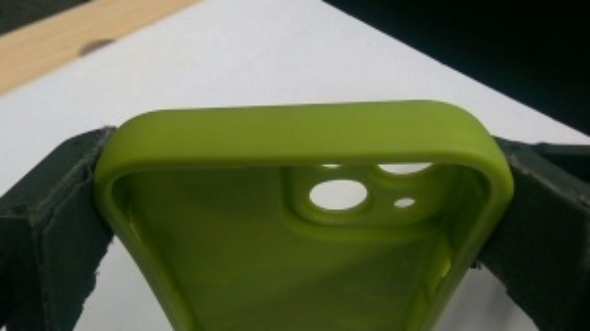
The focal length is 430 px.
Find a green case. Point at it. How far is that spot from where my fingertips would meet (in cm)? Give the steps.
Where the fingertips would meet: pixel (285, 153), depth ≈ 11.4 cm
Green case: pixel (291, 279), depth ≈ 10.5 cm
Forward = object depth − fingertip depth = 10.5 − 11.4 = -0.9 cm
Right of the fingertips ≈ 0.1 cm
Down from the fingertips ≈ 3.0 cm
Distance = √(forward² + right² + down²) = √((-0.9)² + 0.1² + 3.0²) = 3.1 cm
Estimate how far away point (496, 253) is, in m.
0.08
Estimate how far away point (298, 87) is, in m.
0.40
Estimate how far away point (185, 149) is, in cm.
7.1
